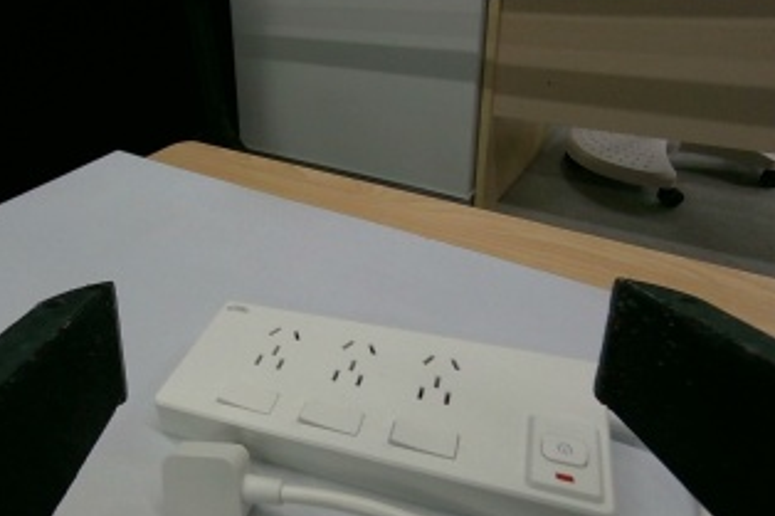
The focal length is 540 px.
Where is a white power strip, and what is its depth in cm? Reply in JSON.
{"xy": [450, 423], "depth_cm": 24.5}
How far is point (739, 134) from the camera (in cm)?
116.8
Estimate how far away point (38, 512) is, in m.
0.069
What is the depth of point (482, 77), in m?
1.374
